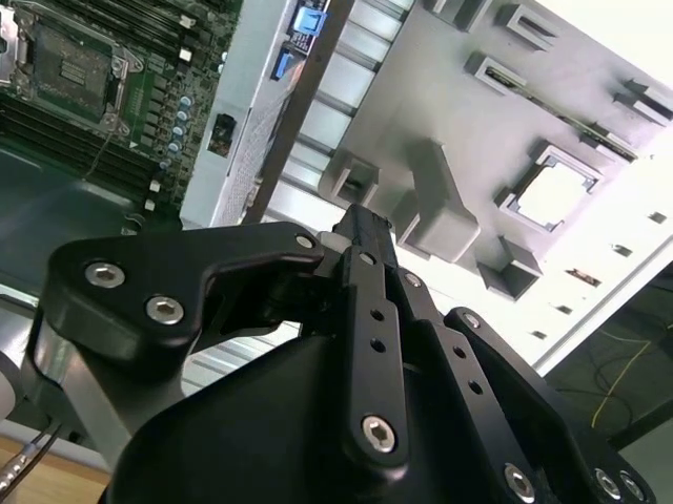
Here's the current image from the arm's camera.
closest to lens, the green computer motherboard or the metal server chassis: The metal server chassis.
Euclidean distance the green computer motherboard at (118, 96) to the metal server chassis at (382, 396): 0.35 metres.
